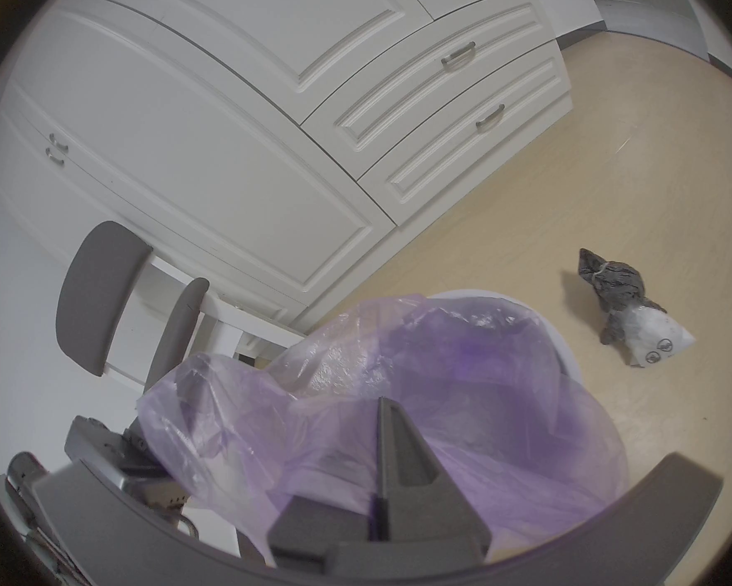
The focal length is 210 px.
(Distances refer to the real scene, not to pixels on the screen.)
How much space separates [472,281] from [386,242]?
0.945 feet

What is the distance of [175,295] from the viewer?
54.8 cm

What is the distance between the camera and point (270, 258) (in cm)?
57.8

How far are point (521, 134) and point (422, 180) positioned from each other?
0.370 meters

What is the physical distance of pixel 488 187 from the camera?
0.539 m

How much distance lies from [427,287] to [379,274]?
0.200 metres

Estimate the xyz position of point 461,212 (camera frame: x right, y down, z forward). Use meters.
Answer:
(0.277, -0.234, 0.572)

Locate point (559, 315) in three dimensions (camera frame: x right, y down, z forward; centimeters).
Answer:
(34.5, 4.2, 29.8)

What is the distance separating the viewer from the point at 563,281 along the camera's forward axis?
313 mm

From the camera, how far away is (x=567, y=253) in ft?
1.063

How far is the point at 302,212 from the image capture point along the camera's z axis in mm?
512

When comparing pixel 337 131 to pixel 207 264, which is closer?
pixel 337 131

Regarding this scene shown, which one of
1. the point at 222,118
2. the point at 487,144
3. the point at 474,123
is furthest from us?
the point at 487,144

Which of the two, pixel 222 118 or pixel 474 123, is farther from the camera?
pixel 474 123

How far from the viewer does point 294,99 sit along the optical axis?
335mm

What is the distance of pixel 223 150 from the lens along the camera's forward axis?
0.364 m

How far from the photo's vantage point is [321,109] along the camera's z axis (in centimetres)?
36.1

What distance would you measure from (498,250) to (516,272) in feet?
0.239

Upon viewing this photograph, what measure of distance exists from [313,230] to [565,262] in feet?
1.934

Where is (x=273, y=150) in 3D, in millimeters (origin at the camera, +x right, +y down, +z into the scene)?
(-205, -310, 396)

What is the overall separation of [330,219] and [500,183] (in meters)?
0.497

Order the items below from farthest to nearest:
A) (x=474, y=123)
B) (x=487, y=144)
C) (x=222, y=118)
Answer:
(x=487, y=144), (x=474, y=123), (x=222, y=118)

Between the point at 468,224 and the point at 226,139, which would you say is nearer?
the point at 226,139
